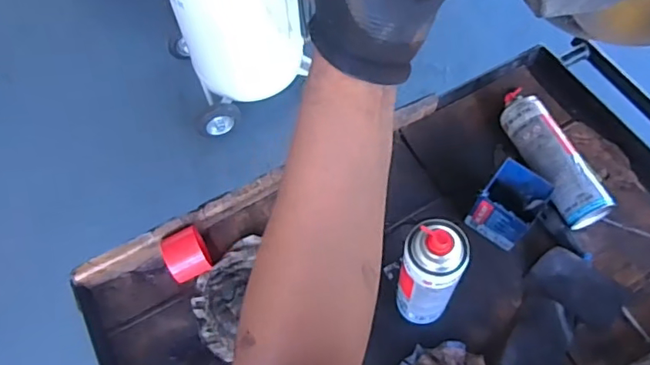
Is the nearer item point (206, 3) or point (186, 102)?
point (206, 3)

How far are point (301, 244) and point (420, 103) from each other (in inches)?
20.72

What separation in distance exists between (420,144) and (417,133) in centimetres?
2.1

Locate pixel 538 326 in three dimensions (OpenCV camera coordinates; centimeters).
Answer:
(26.6, 17.9, 64.8)

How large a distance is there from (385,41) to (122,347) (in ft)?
1.939

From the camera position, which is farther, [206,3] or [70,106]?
[70,106]

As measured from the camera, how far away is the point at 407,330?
2.249ft

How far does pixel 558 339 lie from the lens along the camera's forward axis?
64.9cm

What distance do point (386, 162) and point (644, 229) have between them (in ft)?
1.884

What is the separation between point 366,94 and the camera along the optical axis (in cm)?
30.2

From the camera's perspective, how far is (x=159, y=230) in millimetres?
714

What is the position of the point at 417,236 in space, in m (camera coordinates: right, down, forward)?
(0.094, 0.055, 0.534)

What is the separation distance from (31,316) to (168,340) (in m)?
1.263

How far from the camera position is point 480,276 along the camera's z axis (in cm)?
72.4

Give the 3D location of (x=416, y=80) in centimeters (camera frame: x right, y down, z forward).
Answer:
(32.6, -36.4, 186.0)

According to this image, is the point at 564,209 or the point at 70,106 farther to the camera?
the point at 70,106

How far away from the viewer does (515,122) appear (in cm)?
76.1

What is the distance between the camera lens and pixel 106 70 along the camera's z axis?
2135mm

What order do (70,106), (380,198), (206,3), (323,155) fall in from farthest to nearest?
(70,106), (206,3), (380,198), (323,155)

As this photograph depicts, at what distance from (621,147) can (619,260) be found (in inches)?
6.89

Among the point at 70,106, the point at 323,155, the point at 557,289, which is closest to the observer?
the point at 323,155

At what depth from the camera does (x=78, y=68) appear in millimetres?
2110

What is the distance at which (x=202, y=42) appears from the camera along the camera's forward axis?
1.490m
